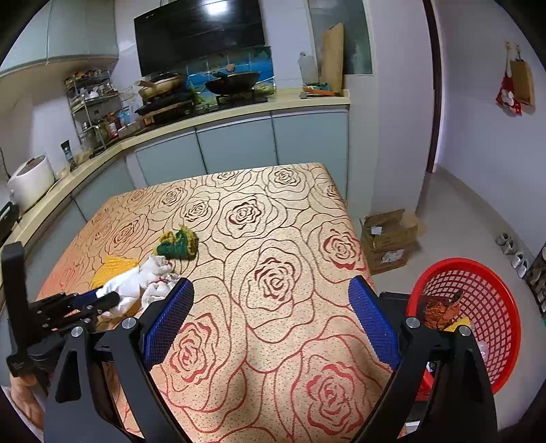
Is pixel x=337, y=378 or pixel x=420, y=161 the nearer one? pixel x=337, y=378
Find the distance between pixel x=116, y=192 and the camera. In centimeters, please. 83.6 centimeters
Calculate the distance from pixel x=162, y=271 to pixel x=420, y=161. In centimeters, please. 106.5 centimeters
Relative to the camera, is pixel x=241, y=254 nearer than pixel x=162, y=271? Write 1 for yes and 0 for no. 0
